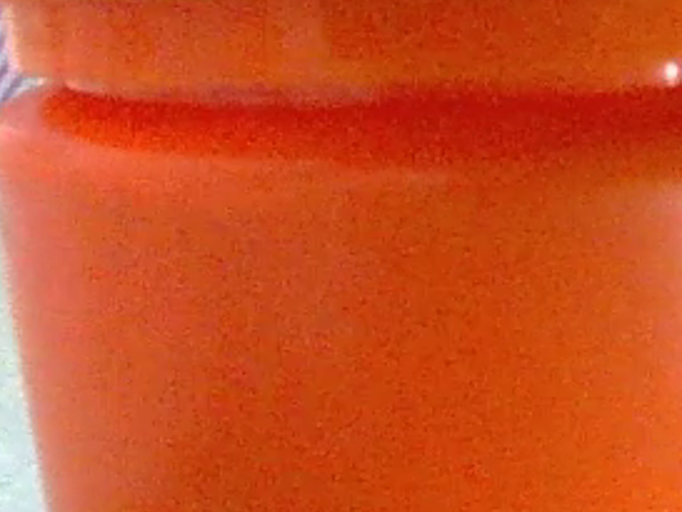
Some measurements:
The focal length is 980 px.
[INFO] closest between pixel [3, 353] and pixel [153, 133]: pixel [153, 133]
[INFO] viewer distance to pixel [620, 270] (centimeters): 4.5
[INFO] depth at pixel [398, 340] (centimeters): 4.7
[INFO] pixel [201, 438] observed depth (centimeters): 5.2
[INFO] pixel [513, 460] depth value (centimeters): 4.8
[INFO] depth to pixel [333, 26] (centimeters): 4.7
